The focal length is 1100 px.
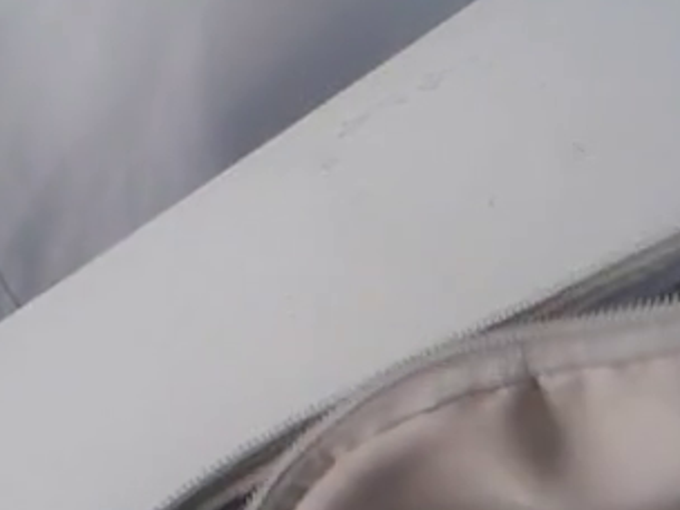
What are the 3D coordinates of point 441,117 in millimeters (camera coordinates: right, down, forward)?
(52, -71, 573)

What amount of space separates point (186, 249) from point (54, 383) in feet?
0.314

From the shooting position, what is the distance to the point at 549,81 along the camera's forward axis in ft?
1.870

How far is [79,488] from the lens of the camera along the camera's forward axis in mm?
458

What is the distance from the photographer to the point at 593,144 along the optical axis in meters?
0.527

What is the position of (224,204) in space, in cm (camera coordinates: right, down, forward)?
(-6.0, -2.6, 57.2)

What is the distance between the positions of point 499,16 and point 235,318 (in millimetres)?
242

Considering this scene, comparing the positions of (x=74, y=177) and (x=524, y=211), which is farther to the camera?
(x=74, y=177)

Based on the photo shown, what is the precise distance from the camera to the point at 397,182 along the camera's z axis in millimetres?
546

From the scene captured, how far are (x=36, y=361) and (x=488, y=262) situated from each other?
0.218 meters

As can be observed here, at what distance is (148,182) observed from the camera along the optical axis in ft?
2.075

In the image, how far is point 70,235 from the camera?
0.624 meters

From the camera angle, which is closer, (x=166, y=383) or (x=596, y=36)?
(x=166, y=383)

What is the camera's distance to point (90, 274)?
561mm

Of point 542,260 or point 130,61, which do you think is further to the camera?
point 130,61

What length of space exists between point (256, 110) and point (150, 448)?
251 mm

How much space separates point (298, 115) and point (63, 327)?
0.694ft

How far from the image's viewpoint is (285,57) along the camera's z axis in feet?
2.109

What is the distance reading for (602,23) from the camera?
0.593 meters

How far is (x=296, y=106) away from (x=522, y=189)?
0.194 m

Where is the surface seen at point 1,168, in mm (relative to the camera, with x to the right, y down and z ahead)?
(-178, -45, 579)
